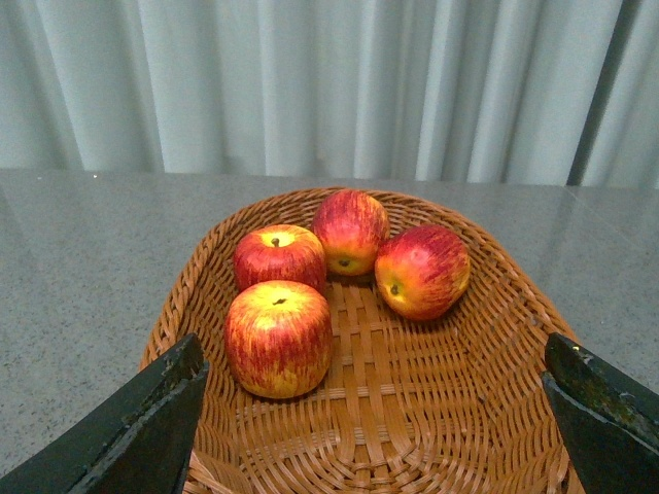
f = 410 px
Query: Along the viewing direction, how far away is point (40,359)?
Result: Around 30.2 centimetres.
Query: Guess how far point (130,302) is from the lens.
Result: Roughly 36.4 centimetres from the viewpoint.
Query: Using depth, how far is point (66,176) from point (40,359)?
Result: Somewhere around 44.3 centimetres.
